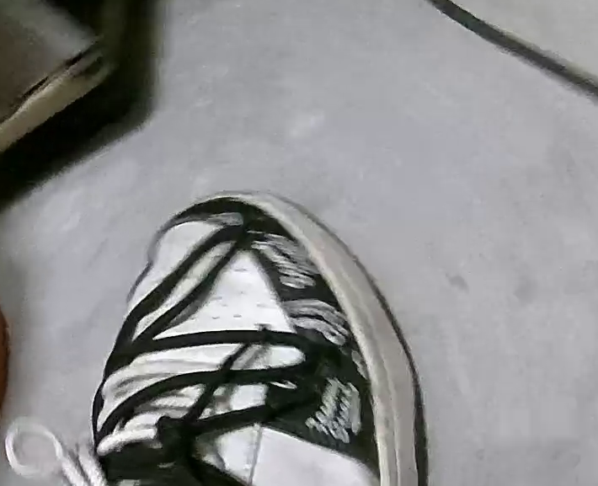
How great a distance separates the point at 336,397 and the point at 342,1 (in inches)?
10.49

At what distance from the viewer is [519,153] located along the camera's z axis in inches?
10.60

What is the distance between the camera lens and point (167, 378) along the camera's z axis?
0.208 metres

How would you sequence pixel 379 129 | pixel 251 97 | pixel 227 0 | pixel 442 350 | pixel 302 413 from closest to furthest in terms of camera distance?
pixel 302 413 < pixel 442 350 < pixel 379 129 < pixel 251 97 < pixel 227 0

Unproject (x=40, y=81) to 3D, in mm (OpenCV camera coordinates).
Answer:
(-157, -109, 365)

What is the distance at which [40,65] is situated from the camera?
1.166ft

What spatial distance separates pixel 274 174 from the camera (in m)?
0.331

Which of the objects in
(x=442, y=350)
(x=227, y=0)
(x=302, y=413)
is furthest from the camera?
(x=227, y=0)

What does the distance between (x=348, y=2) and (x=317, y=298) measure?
0.738 feet

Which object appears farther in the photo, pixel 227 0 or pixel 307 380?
pixel 227 0

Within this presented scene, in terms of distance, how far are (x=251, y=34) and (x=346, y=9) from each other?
6.8 centimetres

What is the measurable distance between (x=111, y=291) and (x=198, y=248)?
12.5cm

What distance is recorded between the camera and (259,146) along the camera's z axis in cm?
34.7

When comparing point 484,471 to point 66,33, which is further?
point 66,33

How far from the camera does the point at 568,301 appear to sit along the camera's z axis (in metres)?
0.229

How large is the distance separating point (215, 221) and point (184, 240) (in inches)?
0.57

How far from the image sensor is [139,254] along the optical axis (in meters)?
0.353

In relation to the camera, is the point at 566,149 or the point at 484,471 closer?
the point at 484,471

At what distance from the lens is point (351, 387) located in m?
0.212

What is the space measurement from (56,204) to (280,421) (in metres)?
0.292

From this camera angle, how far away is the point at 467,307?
247mm

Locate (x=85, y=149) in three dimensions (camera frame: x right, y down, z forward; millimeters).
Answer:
(-151, -72, 434)

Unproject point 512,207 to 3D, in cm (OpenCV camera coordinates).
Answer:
(9.2, -1.8, 25.9)
